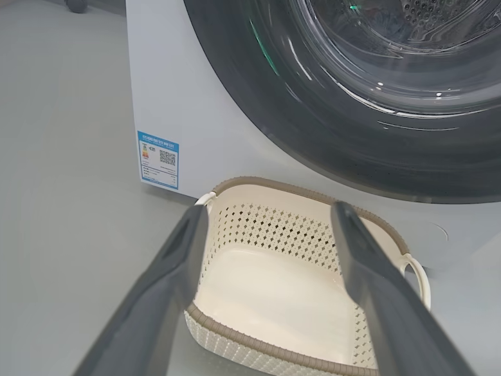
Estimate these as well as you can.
Prompt: Quick check: width of the blue sticker at pixel (157,159) in centimetres? A rough figure will do. Say it as you would aloud.
Response: six centimetres

Prompt: Find the depth of the blue sticker at pixel (157,159). [centimetres] A rough figure will do. Say it as you would aloud.
Response: forty-six centimetres

